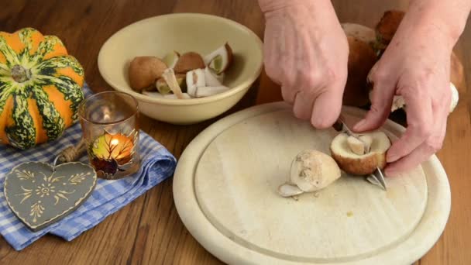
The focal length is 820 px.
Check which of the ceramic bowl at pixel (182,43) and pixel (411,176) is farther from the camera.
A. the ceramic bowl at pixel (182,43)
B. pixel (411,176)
A
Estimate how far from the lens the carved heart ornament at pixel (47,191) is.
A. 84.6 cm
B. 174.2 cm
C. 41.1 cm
A
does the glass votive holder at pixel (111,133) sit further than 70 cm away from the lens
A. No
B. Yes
B
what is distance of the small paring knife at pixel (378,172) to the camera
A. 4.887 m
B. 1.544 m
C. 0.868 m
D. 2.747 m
C
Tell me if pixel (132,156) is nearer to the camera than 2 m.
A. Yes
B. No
A
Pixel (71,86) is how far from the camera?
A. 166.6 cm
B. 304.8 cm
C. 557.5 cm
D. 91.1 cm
D
